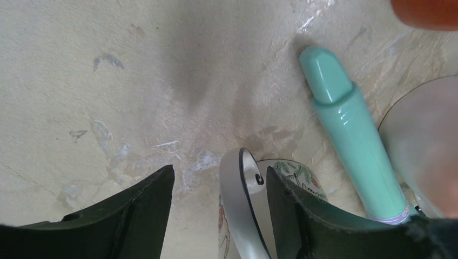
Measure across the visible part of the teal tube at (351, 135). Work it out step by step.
Real size ≈ 3.0 cm
Edge pixels: (333, 144), (374, 126)
Size in pixels = √((374 - 333)² + (144 - 126)²) = 45 px
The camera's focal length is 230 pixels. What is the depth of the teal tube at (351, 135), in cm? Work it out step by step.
Distance from the camera = focal length · real size / size in pixels = 230 · 3.0 / 45 = 15.3 cm
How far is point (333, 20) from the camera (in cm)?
14.5
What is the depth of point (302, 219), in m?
0.071
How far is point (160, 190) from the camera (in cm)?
11.1
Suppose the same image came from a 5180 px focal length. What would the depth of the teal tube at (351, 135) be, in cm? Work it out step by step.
Distance from the camera = focal length · real size / size in pixels = 5180 · 3.0 / 45 = 345.3 cm
